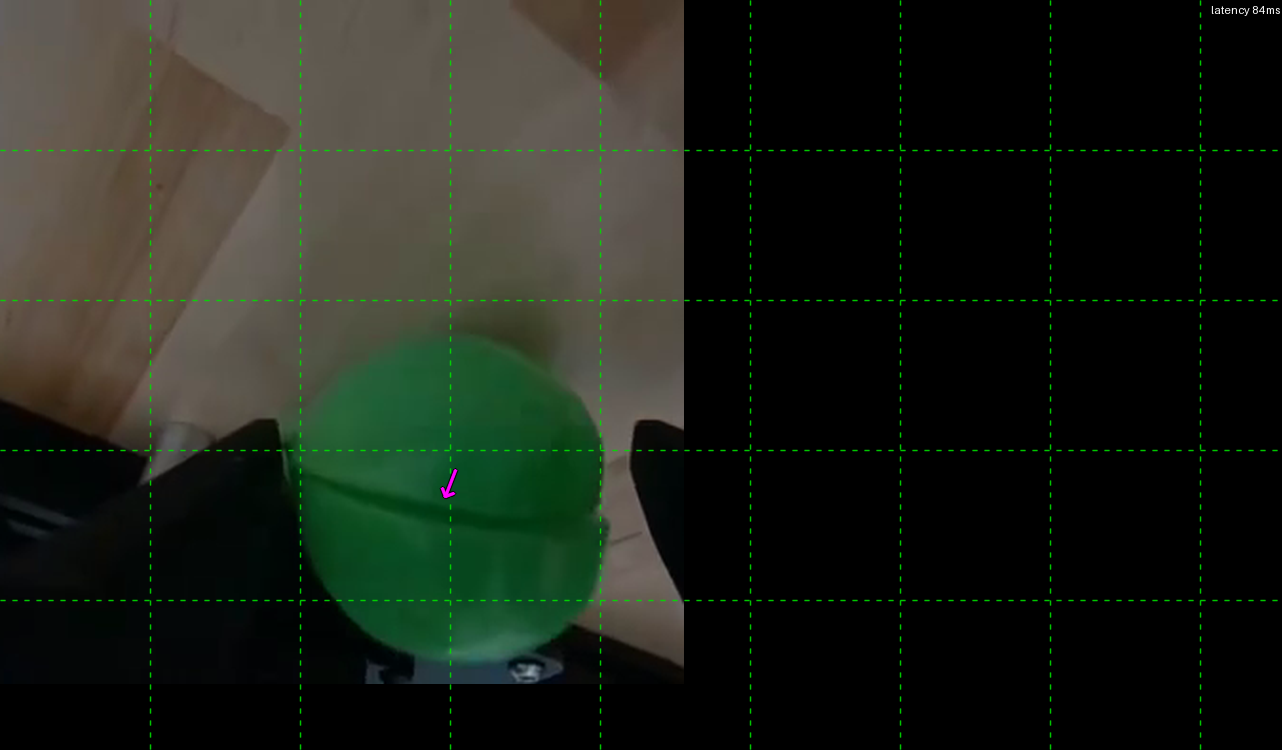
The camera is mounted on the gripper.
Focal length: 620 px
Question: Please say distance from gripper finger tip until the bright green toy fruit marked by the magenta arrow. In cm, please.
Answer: ~3.1 cm

